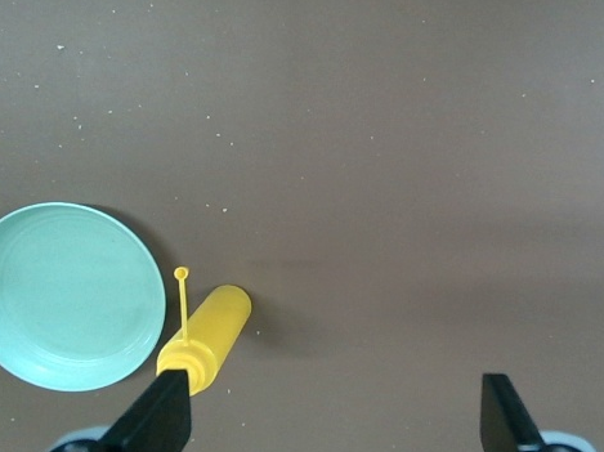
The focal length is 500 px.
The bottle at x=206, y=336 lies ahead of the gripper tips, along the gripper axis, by 23 cm.
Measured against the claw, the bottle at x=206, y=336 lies left.
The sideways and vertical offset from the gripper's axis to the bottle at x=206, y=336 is 12 cm to the left and 7 cm down.
